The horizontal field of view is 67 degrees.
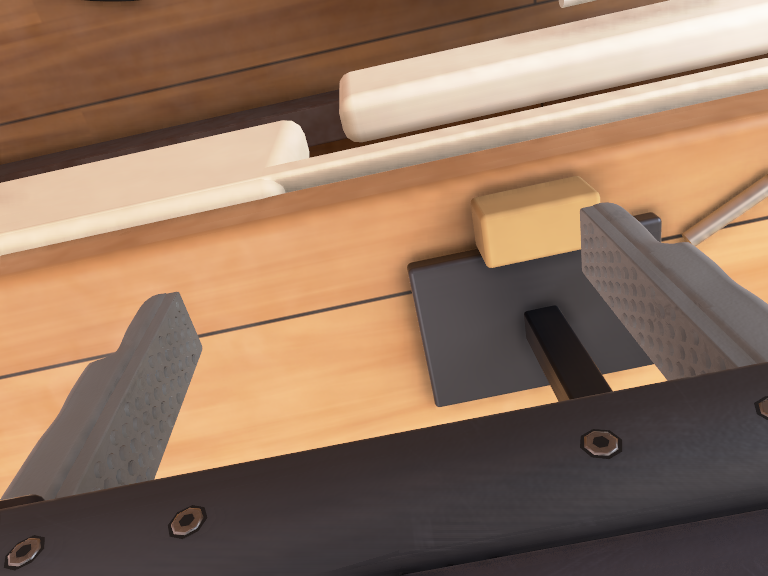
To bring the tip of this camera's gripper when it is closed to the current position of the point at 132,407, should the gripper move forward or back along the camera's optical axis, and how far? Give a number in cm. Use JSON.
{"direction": "back", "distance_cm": 4.2}

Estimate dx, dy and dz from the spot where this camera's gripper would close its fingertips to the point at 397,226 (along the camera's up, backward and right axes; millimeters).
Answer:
(31, -155, 8)

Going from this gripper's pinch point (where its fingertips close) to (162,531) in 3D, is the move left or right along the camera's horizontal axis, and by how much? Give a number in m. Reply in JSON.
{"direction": "left", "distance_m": 0.026}

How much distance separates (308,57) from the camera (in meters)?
0.946

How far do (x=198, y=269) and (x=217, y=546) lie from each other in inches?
10.71

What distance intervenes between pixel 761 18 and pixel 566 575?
60.9cm

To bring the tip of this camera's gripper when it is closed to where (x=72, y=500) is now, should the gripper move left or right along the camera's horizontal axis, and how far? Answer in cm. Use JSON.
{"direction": "left", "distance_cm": 4.1}

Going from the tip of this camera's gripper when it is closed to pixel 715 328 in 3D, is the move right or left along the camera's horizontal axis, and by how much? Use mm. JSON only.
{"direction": "right", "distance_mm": 59}

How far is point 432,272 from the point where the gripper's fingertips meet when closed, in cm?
15.8

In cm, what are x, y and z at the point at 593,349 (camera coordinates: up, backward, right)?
(-3.7, -35.2, 12.6)

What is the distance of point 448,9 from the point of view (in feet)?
3.037

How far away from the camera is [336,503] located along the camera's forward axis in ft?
0.226

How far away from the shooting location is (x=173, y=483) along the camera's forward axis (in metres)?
0.077

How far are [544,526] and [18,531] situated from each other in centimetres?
6.6

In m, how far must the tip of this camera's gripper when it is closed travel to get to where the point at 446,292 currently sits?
0.166

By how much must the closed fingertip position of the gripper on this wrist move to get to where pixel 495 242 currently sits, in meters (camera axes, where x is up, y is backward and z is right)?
(0.021, -0.130, 0.056)

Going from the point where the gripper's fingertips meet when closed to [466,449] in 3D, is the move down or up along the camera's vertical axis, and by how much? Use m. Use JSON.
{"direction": "down", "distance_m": 0.022}

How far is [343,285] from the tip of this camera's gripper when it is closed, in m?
0.171

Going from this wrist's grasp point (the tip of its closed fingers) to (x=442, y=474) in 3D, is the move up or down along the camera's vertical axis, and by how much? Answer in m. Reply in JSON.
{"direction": "down", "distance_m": 0.024}

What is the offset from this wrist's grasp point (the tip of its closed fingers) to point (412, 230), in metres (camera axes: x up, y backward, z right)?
(0.029, -0.156, 0.016)
